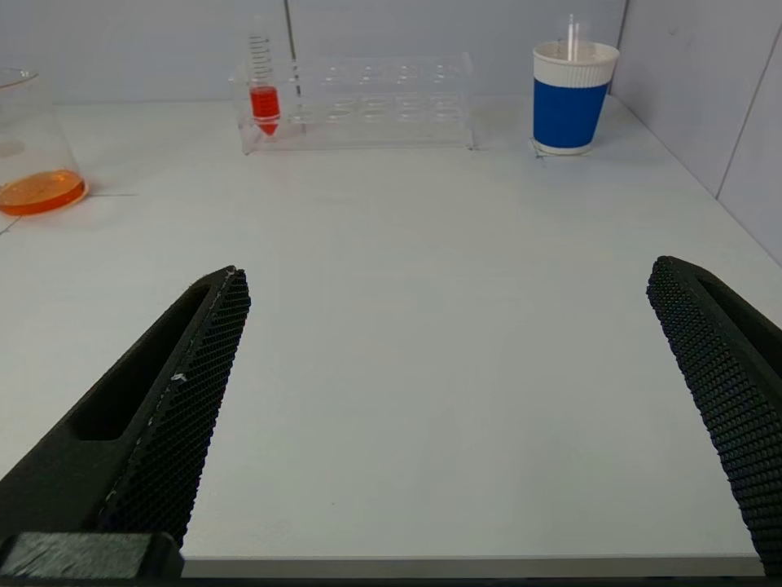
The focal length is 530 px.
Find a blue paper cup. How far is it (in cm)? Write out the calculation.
Location: (572, 82)
Edges: (576, 59), (576, 154)
Span in pixels = 154 - 59 = 95 px
Actual span ~ 8.8 cm
Distance = focal length * actual span / span in pixels = 530 * 8.8 / 95 = 49.1 cm
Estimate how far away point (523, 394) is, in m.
0.279
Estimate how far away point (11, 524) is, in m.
0.063
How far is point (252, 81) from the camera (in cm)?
50.9
